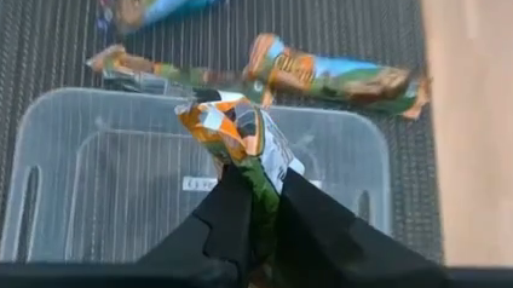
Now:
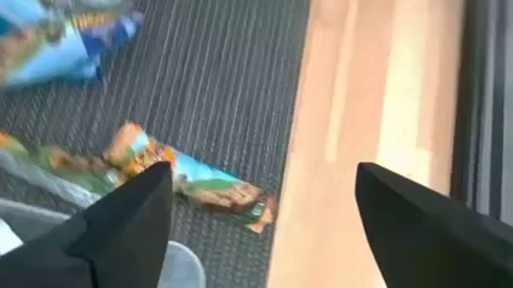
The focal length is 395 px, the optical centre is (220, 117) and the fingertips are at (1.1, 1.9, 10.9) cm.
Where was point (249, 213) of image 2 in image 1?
[402, 97]
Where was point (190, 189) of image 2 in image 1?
[336, 83]
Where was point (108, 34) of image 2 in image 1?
out of view
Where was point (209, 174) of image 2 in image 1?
[352, 66]
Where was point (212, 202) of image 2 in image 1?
[361, 92]
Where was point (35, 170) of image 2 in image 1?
[189, 88]
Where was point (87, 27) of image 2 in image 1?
out of view
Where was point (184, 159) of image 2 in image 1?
[321, 58]
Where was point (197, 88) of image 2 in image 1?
out of view
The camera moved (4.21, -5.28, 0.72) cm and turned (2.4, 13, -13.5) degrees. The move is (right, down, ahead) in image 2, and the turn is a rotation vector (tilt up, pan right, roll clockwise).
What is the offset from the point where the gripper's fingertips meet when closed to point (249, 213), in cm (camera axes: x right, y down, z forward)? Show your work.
Same point in image 1: (402, 97)
Lens distortion: small
Corrected for the turn = (402, 97) rotated by (-2.4, -13, 13.5) degrees = (301, 144)
Disparity in y = 144 − 213 = -69 px
Pixels from centre = 144 − 117 = 27 px
Depth = (focal length × move down − pixels from centre × move ahead) ÷ disparity = (395 × (-5.28) − 27 × 0.72) ÷ (-69) = (-2085.6 − 19.44) ÷ (-69) = -2105.04 ÷ (-69) = 30.5 cm
Right of the camera = (x − centre x) × depth ÷ focal length = (249 − 220) × 30.5 ÷ 395 = 2.2 cm
Down from the camera = (y − centre y) × depth ÷ focal length = (213 − 117) × 30.5 ÷ 395 = 7.4 cm
From the fingertips = (right, down, depth) − fingertips = (2.2, 7.4, 30.5) − (1.1, 1.9, 10.9) = (1.1, 5.5, 19.6) cm
Between the fingers? no
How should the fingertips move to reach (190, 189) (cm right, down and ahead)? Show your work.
Same point in image 1: (336, 83)
Lens distortion: small
Corrected for the turn = (336, 83) rotated by (-2.4, -13, 13.5) degrees = (246, 117)
Disparity in y = 117 − 189 = -72 px
Pixels from centre = 117 − 117 = 0 px
Depth = (focal length × move down − pixels from centre × move ahead) ÷ disparity = (395 × (-5.28) − 0 × 0.72) ÷ (-72) = (-2085.6 − 0) ÷ (-72) = -2085.6 ÷ (-72) = 29.0 cm
Right of the camera = (x − centre x) × depth ÷ focal length = (190 − 220) × 29.0 ÷ 395 = -2.2 cm
Down from the camera = (y − centre y) × depth ÷ focal length = (189 − 117) × 29.0 ÷ 395 = 5.3 cm
From the fingertips = (right, down, depth) − fingertips = (-2.2, 5.3, 29.0) − (1.1, 1.9, 10.9) = (-3.3, 3.4, 18.1) cm
Between the fingers? no
